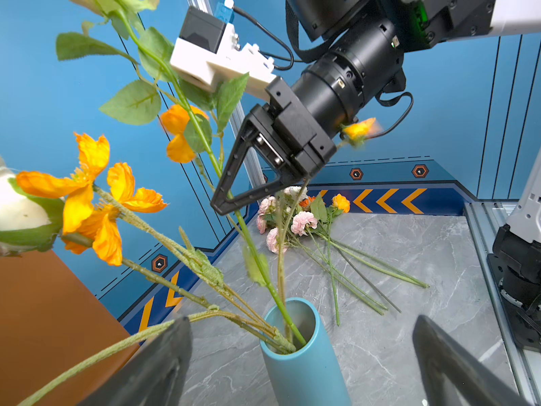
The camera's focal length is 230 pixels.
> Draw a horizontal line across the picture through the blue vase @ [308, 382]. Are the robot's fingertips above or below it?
above
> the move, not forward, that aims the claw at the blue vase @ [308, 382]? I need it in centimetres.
0.7 centimetres to the right / 18.4 centimetres down
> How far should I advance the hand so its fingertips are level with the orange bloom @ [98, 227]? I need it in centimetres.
approx. 7.5 centimetres
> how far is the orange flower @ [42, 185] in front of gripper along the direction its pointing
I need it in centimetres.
approx. 6.5 centimetres
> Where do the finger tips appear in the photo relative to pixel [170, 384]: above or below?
above
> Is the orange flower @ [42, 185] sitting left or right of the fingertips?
left
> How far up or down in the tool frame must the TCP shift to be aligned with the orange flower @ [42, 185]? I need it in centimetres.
3.3 centimetres up
